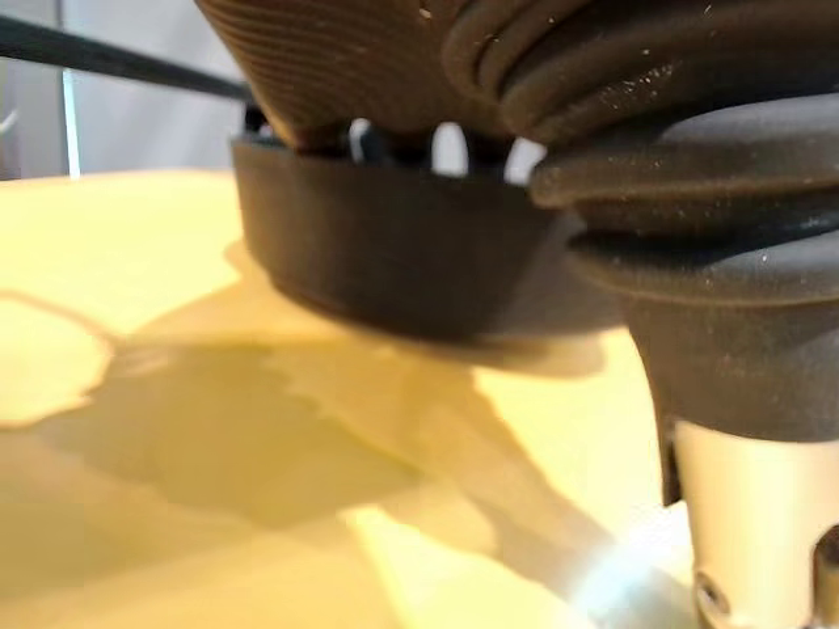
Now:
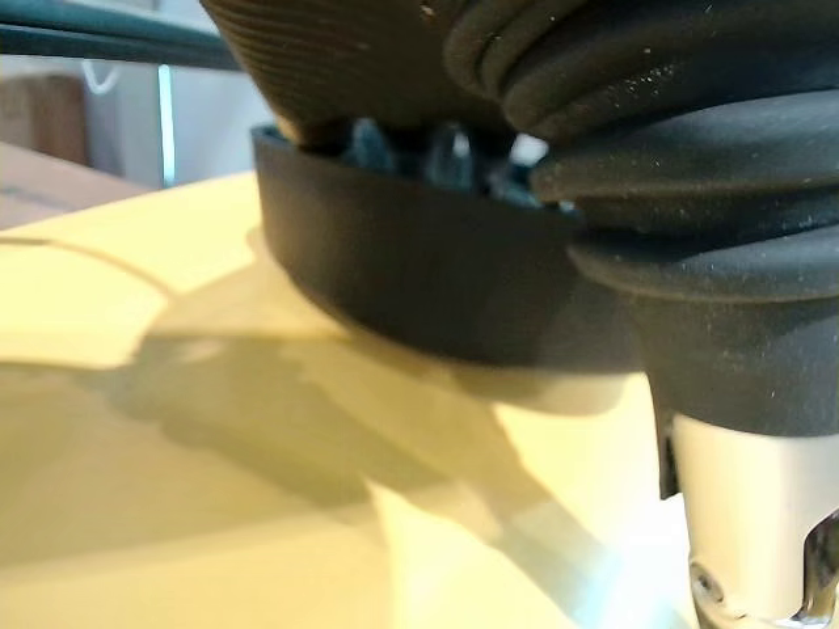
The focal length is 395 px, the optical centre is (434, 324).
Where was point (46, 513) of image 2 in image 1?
out of view
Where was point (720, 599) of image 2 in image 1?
on the gripper
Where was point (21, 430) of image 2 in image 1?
out of view
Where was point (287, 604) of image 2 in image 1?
out of view
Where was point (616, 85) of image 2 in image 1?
on the gripper
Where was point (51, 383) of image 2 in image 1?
out of view
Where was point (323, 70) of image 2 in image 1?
on the gripper
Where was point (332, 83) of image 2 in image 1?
on the gripper
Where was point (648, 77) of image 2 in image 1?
on the gripper
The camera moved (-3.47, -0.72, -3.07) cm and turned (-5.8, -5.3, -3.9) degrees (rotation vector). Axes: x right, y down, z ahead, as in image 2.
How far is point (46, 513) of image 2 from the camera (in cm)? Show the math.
Match in image 1: out of view, so can't triangulate
Depth: about 7.3 cm
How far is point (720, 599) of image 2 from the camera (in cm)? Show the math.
Match in image 1: it moves with the camera, so can't triangulate
Depth: about 5.8 cm
